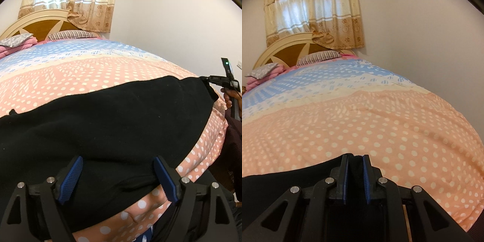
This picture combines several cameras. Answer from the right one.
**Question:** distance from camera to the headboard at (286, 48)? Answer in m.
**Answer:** 1.14 meters

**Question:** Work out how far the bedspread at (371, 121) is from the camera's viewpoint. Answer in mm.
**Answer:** 242 millimeters

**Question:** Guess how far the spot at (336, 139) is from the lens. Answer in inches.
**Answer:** 8 inches

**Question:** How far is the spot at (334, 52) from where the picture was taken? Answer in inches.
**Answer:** 51 inches

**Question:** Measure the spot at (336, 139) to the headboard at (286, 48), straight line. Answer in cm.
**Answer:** 181 centimeters

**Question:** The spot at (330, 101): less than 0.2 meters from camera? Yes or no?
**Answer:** No

